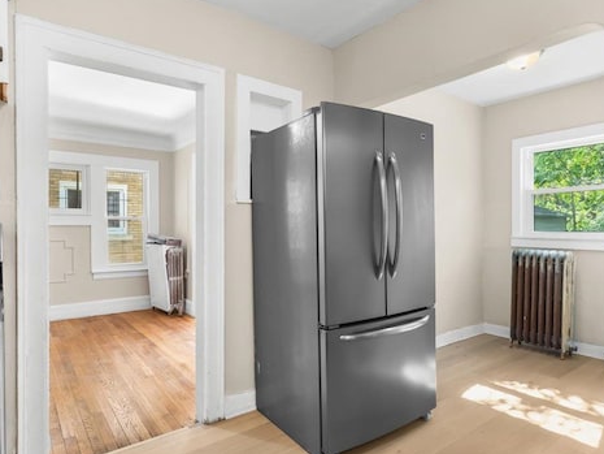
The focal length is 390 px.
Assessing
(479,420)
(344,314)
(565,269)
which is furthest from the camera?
(565,269)

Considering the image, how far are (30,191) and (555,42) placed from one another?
262 centimetres

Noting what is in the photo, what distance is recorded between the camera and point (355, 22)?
270cm

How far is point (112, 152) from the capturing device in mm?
5615

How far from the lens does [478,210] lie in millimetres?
4379

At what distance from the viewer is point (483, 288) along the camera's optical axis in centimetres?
438

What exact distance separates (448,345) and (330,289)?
2545 mm

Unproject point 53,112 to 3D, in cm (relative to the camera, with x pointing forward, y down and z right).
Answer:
(467, -134, -291)

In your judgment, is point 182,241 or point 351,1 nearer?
point 351,1

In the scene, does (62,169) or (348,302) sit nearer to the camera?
(348,302)

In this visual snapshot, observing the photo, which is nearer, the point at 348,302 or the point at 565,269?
the point at 348,302

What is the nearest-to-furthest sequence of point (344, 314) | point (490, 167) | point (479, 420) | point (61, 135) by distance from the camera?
point (344, 314)
point (479, 420)
point (490, 167)
point (61, 135)

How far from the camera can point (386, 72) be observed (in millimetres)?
2667

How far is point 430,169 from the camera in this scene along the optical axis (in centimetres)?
239

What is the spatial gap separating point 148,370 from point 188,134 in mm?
3347

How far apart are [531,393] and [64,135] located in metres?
5.95

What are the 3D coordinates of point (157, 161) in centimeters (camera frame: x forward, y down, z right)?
(599, -98, -218)

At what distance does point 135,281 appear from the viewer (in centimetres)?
583

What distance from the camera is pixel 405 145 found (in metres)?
2.25

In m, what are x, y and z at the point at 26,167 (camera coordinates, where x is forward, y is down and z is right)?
(1.88, -0.28, -1.30)

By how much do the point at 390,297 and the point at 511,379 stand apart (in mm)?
1673

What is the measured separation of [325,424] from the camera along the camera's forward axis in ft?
6.43

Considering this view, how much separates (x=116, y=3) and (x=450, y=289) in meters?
3.67
